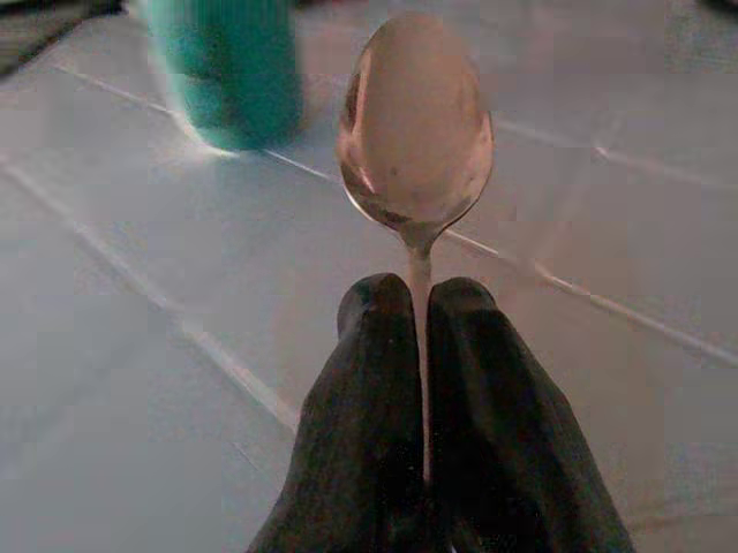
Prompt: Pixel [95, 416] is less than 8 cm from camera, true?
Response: no

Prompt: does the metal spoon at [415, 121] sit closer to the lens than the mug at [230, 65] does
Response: yes

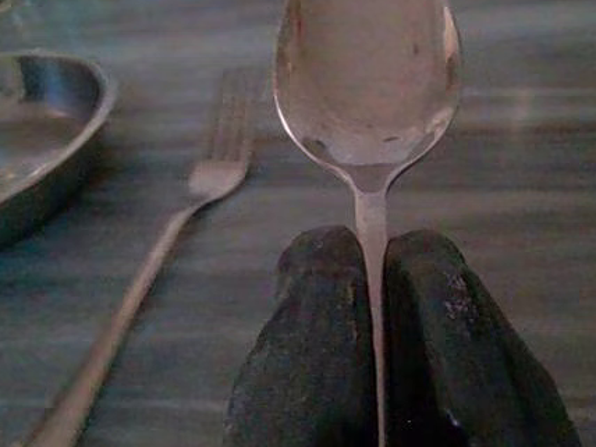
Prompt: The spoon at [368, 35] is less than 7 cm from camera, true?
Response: no

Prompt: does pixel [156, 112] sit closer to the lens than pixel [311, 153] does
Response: no

